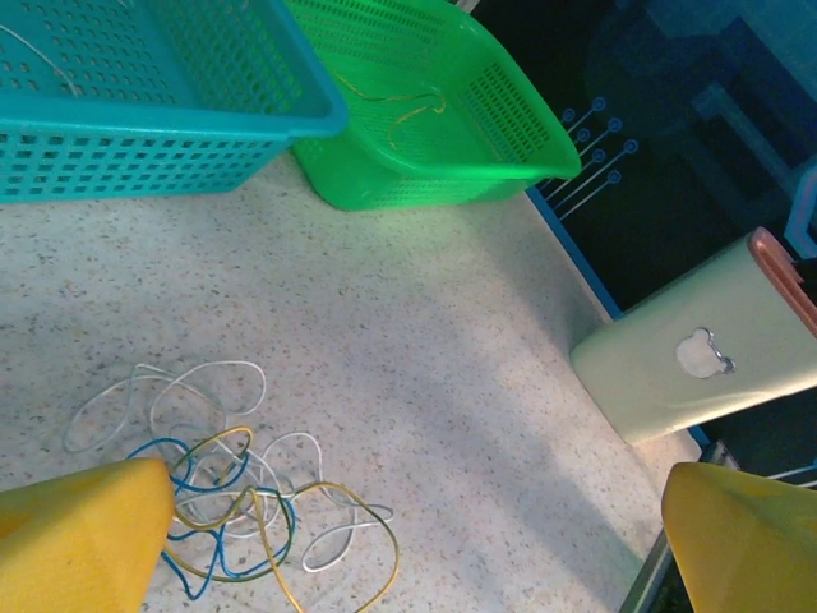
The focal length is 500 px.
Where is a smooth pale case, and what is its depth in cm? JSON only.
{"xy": [696, 358], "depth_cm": 44.4}
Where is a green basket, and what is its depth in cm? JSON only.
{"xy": [383, 179], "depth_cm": 38.2}
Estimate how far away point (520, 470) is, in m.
0.403
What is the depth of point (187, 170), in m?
0.305
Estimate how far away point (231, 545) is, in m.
0.253
